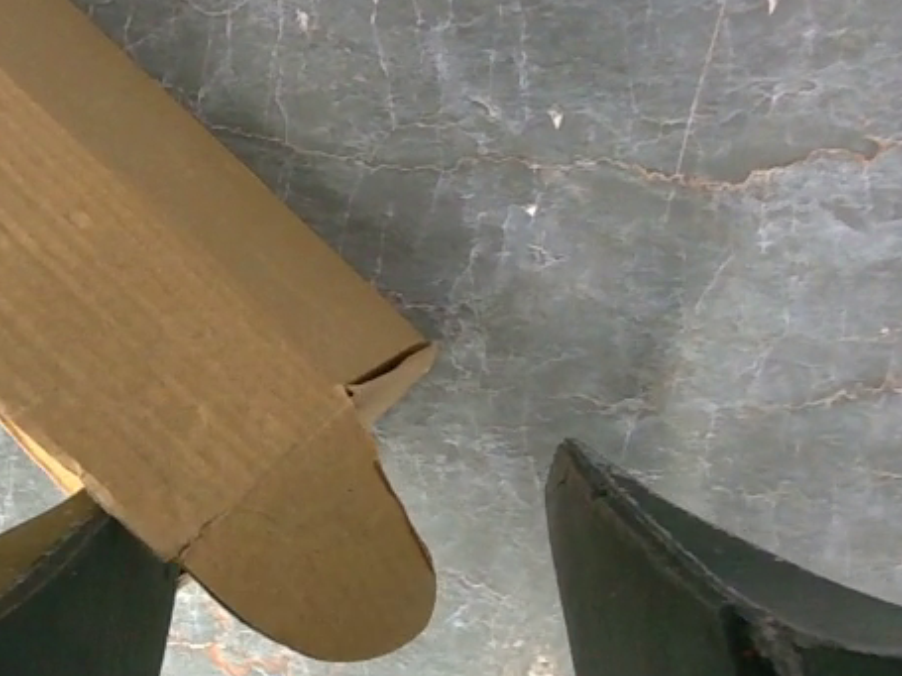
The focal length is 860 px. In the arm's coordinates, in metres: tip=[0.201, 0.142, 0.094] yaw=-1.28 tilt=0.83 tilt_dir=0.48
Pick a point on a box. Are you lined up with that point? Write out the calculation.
Box: pixel (159, 328)
Where the gripper would land if lowered vertically: (365, 455)
Offset right in the picture: about -0.024 m
Offset up in the picture: about 0.023 m
Picture right, in the arm's axes = (cos(yaw), sin(yaw)) = (cos(-1.28), sin(-1.28)) = (0.287, -0.958)
Picture up, in the arm's axes = (-sin(yaw), cos(yaw)) = (0.958, 0.287)
Move = offset right * picture right + offset up * picture up = -0.024 * (0.287, -0.958) + 0.023 * (0.958, 0.287) = (0.015, 0.030) m
Target = tip + move = (0.201, 0.142) + (0.015, 0.030) = (0.216, 0.172) m
Length of the move = sqrt(0.015^2 + 0.030^2) = 0.034 m
Lined up (within 0.02 m)? 0.034 >= 0.02, so no
